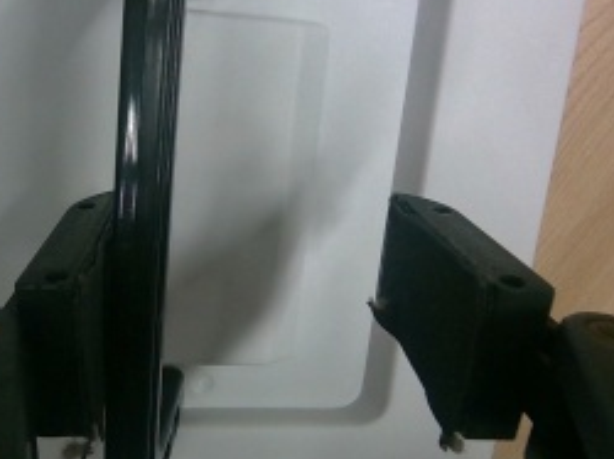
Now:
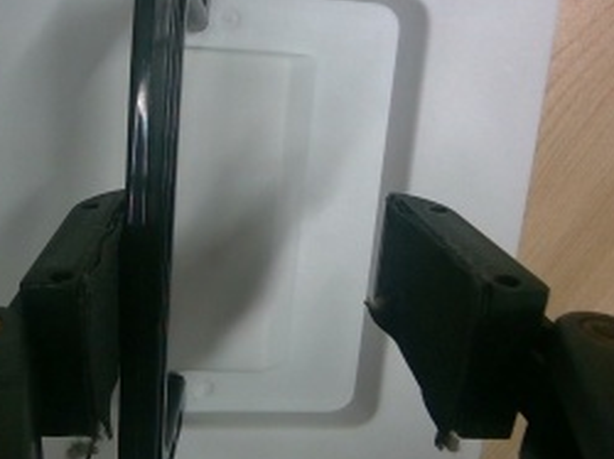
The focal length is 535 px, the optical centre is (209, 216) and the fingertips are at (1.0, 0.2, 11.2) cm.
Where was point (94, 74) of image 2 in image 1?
[81, 42]
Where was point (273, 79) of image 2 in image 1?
[284, 49]
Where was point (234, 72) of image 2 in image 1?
[241, 40]
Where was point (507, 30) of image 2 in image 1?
[533, 1]
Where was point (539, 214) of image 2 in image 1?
[556, 201]
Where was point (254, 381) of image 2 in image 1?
[256, 377]
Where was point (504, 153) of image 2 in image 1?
[527, 134]
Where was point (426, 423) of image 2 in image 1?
[431, 423]
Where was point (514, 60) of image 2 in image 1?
[540, 34]
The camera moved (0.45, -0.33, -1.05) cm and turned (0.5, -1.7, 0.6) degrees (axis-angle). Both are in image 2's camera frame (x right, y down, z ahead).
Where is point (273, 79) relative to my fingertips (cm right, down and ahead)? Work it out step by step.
In image 1: (284, 49)
Lens distortion: small
Corrected for the turn = (284, 49) rotated by (-0.5, 1.7, -0.6) degrees = (298, 53)
Parallax in y = 53 - 79 = -26 px
Pixels from centre = 53 - 216 = -163 px
Depth = (focal length * move down - pixels from centre * move ahead) / parallax = (535 * (-0.33) - (-163) * (-1.05)) / (-26) = (-176.55 - 171.15) / (-26) = -347.7 / (-26) = 13.4 cm
Right of the camera = (x - centre x) * depth / focal length = (273 - 209) * 13.4 / 535 = 1.6 cm
Down from the camera = (y - centre y) * depth / focal length = (79 - 216) * 13.4 / 535 = -3.4 cm
From the fingertips = (right, down, depth) - fingertips = (1.6, -3.4, 13.4) - (1.0, 0.2, 11.2) = (0.6, -3.6, 2.2) cm
Between the fingers? no
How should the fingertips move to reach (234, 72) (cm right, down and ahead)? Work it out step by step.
In image 1: (241, 40)
Lens distortion: small
Corrected for the turn = (241, 40) rotated by (-0.5, 1.7, -0.6) degrees = (255, 44)
Parallax in y = 44 - 72 = -28 px
Pixels from centre = 44 - 216 = -172 px
Depth = (focal length * move down - pixels from centre * move ahead) / parallax = (535 * (-0.33) - (-172) * (-1.05)) / (-28) = (-176.55 - 180.6) / (-28) = -357.15 / (-28) = 12.8 cm
Right of the camera = (x - centre x) * depth / focal length = (234 - 209) * 12.8 / 535 = 0.6 cm
Down from the camera = (y - centre y) * depth / focal length = (72 - 216) * 12.8 / 535 = -3.4 cm
From the fingertips = (right, down, depth) - fingertips = (0.6, -3.4, 12.8) - (1.0, 0.2, 11.2) = (-0.4, -3.6, 1.6) cm
Between the fingers? no
